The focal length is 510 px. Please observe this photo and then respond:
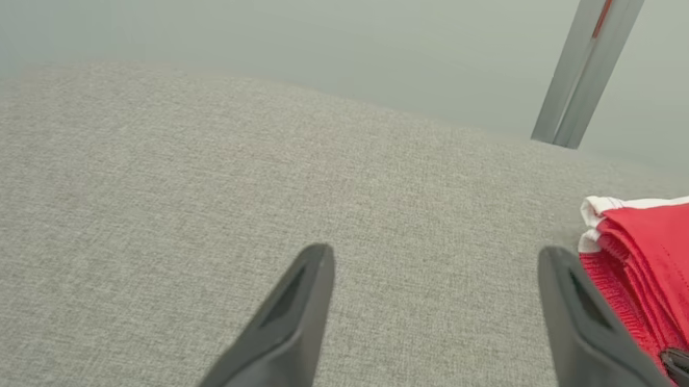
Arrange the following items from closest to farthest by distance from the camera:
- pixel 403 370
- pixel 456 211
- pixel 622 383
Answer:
1. pixel 622 383
2. pixel 403 370
3. pixel 456 211

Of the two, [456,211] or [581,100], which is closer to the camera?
[456,211]

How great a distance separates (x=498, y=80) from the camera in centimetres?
71.5

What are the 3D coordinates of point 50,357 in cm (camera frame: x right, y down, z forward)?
(-11.4, 6.4, 20.7)

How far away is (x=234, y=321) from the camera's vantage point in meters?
0.226

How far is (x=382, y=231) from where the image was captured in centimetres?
28.5

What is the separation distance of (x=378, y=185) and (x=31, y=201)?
0.617 ft

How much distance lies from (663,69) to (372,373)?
26.28 inches

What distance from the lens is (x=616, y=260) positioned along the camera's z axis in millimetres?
253

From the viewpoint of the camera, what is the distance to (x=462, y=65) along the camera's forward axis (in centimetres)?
71.7

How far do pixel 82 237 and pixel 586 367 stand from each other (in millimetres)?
251

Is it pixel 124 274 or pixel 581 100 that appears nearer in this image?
pixel 124 274

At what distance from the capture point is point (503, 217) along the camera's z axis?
1.016 feet

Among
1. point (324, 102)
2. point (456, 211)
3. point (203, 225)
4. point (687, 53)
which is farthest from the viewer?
point (687, 53)

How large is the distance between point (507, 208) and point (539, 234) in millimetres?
29

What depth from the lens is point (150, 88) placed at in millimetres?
419

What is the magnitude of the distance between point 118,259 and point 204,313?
0.055 metres

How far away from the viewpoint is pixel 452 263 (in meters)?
0.267

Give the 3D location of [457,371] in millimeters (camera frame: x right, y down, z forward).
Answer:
(49, 78, 211)

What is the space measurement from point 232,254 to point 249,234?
0.66 inches

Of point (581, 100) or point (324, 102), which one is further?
point (581, 100)

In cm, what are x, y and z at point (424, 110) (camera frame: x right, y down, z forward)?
(12.2, -12.6, 76.4)

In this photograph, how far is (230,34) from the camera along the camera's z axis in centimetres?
77.4
